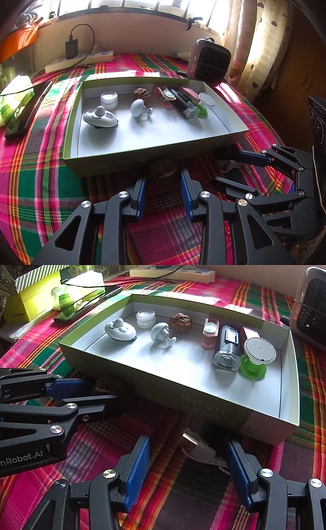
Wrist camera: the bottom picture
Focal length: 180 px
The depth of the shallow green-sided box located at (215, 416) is 12.6 centimetres.
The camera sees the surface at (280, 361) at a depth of 17.6 centimetres.
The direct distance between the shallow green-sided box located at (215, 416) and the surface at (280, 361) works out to 12.9 centimetres.
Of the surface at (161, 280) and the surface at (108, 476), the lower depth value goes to the surface at (108, 476).
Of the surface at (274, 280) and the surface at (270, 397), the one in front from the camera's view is the surface at (270, 397).
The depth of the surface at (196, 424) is 14.1 centimetres.
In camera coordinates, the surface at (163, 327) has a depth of 19.0 centimetres.
